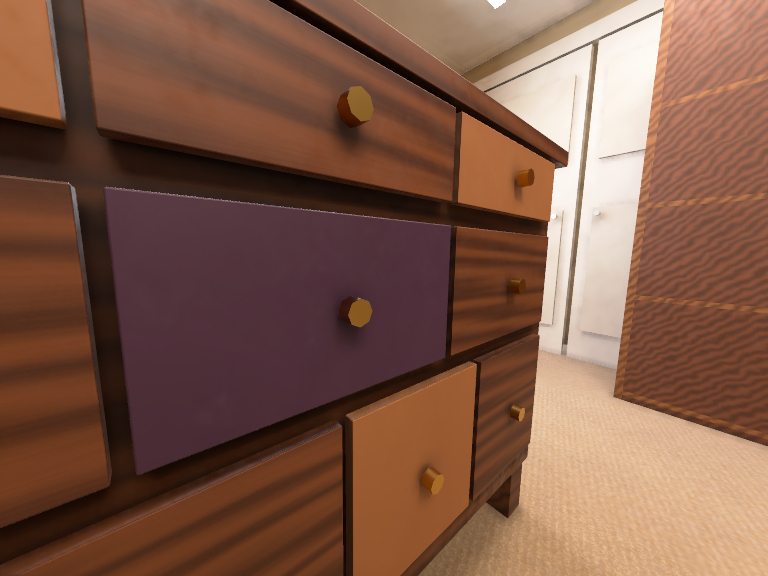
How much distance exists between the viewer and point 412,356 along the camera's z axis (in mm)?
451

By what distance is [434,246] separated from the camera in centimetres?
45.7

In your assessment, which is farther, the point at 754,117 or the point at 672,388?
the point at 672,388

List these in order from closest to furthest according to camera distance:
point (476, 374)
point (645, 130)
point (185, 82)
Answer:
1. point (185, 82)
2. point (476, 374)
3. point (645, 130)

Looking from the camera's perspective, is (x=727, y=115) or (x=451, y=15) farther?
(x=451, y=15)

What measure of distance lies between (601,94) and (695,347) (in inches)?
71.27

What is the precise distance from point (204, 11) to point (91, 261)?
0.228 meters

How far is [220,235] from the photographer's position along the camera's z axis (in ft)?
0.847

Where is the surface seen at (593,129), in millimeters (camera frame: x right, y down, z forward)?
(1558, -1179, 2059)

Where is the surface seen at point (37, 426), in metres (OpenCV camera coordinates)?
(-0.248, 0.099, 0.198)

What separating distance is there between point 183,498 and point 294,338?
0.576ft

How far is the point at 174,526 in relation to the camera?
0.852ft

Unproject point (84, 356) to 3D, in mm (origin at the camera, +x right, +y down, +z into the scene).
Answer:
(-226, 52, 209)

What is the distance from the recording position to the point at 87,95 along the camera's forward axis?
0.215 metres

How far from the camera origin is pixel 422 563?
0.586 metres

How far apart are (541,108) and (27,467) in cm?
306.4

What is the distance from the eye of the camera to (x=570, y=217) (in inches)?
87.11

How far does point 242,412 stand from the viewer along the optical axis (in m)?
0.288

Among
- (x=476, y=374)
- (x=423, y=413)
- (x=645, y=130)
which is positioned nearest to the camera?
(x=423, y=413)

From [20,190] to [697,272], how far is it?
2.154 m

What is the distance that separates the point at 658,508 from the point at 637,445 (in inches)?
14.81

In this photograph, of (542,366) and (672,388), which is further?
(542,366)

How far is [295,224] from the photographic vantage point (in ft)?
0.993
